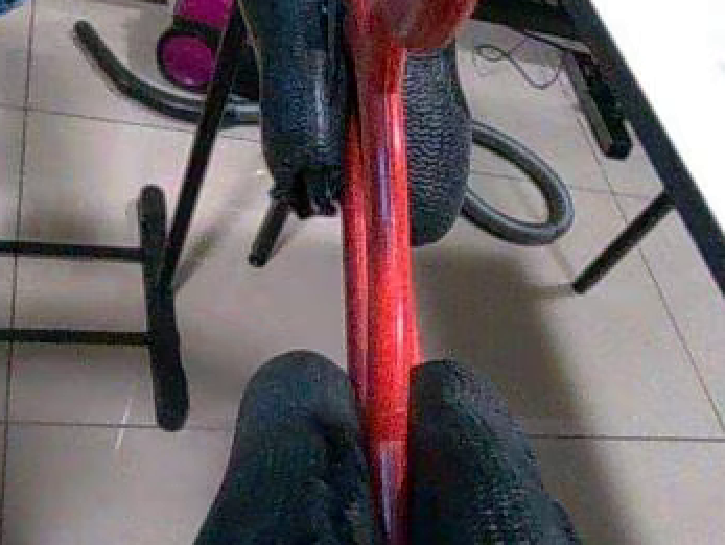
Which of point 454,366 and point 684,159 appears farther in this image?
point 684,159

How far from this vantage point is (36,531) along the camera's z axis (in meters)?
0.868

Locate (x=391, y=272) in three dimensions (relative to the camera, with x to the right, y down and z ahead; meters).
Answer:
(0.003, 0.000, 0.089)

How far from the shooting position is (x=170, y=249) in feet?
3.331

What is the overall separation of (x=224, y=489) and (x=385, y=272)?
1.17 inches

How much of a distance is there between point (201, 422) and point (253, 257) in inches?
10.86

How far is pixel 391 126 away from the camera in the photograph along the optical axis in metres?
0.096

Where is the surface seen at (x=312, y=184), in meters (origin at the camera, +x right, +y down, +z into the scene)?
(-0.006, -0.010, 0.099)

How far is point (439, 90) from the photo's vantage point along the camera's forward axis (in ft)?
0.386

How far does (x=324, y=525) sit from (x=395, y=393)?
2.2 cm

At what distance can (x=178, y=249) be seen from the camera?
40.13 inches

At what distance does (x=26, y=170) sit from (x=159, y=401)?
0.427 metres

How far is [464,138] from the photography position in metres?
0.122

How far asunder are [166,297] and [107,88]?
445 millimetres

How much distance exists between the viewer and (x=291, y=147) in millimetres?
98

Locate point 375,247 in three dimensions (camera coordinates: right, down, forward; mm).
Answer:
(1, -3, 91)

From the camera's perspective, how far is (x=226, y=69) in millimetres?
753

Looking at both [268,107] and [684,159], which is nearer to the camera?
[268,107]

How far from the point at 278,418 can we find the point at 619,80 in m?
0.436

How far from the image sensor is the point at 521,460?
0.245 feet
